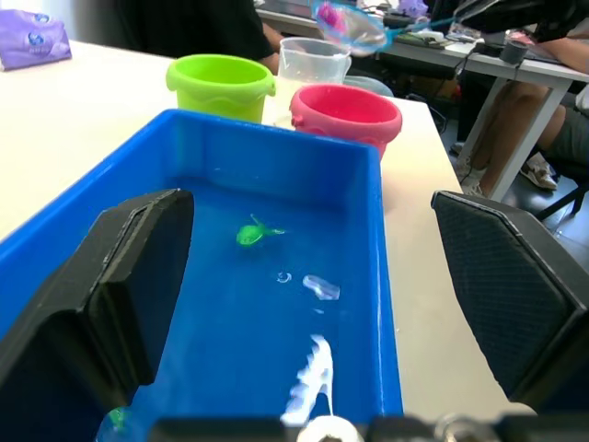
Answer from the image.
(1) More than 1 in between the camera and the spot at pixel (489, 221)? Format: JSON
Solution: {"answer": true}
(2) please estimate depth for the spot at pixel (62, 34)
Answer in inches. Format: JSON
Solution: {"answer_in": 23.9}
(3) Estimate, in the real 3D scene, the distance from the spot at pixel (144, 251) to the spot at pixel (265, 202). Answer in inches. Format: JSON
Solution: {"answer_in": 10.8}
(4) Who's farther from the camera here, the spot at pixel (143, 248) or the spot at pixel (352, 196)? Format: JSON
Solution: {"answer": "spot at pixel (352, 196)"}
(5) Is the spot at pixel (265, 202) or the spot at pixel (144, 251) the nearer one? Format: JSON
Solution: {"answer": "spot at pixel (144, 251)"}
(6) Tell me the distance from the camera to the spot at pixel (345, 211). Answer in inches. Format: JSON
Solution: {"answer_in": 13.2}
